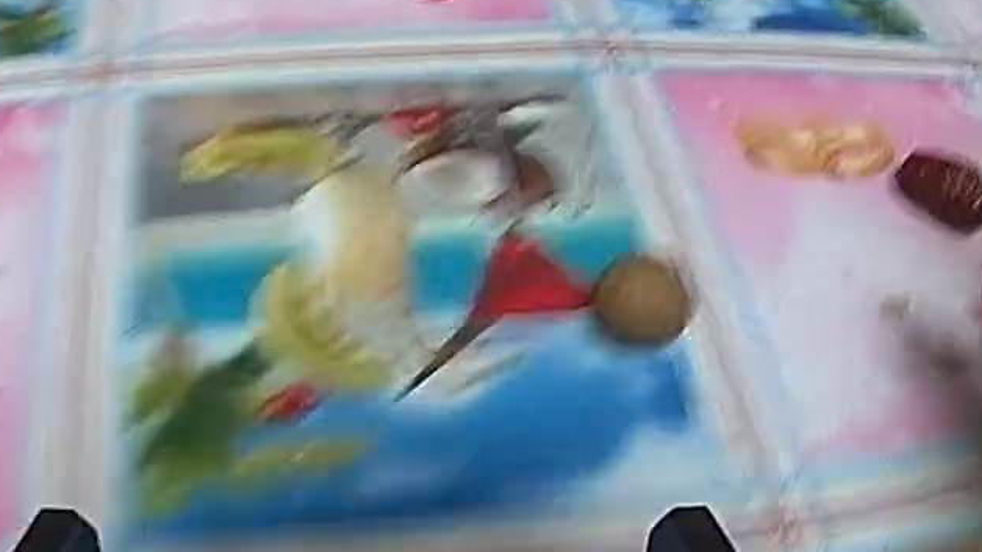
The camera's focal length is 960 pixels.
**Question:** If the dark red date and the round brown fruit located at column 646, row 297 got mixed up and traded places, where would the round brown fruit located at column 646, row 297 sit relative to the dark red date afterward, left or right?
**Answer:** right

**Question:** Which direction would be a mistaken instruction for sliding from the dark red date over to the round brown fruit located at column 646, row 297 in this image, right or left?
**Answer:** right

